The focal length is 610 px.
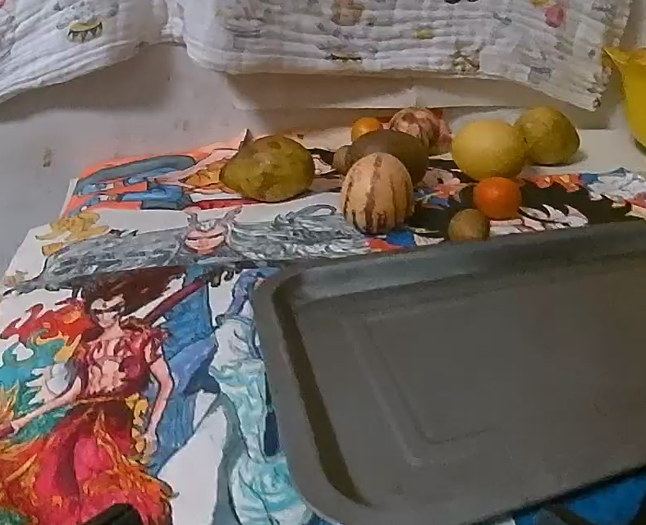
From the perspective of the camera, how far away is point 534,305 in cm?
32.0

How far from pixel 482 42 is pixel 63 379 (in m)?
0.494

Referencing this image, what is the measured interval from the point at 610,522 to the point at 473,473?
5.6 cm

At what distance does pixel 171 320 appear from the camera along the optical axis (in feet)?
1.059

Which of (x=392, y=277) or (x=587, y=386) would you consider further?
(x=392, y=277)

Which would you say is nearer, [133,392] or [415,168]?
[133,392]

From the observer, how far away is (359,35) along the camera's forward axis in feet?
1.825

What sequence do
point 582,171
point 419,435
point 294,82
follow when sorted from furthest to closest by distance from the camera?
point 294,82 → point 582,171 → point 419,435

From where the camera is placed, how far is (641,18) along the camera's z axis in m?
0.590

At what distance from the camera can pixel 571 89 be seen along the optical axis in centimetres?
60.1

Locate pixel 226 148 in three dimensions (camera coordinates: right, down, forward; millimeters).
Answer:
(-97, -117, 606)

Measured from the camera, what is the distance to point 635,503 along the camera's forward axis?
0.186m

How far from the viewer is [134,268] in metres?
0.381

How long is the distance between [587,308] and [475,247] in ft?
0.264

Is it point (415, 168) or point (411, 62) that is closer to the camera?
point (415, 168)

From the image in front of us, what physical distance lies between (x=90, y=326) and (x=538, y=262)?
0.885 feet

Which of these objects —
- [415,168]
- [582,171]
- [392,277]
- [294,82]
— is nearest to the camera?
[392,277]

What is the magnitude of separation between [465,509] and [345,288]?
0.181 meters

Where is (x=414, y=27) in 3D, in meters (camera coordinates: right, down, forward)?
(0.087, -0.233, 0.561)

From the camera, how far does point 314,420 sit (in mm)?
236

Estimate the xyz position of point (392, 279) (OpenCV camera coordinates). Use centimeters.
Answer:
(4.0, 1.0, 35.2)

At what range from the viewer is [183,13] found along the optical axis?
502mm

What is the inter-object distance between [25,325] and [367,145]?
0.284 meters
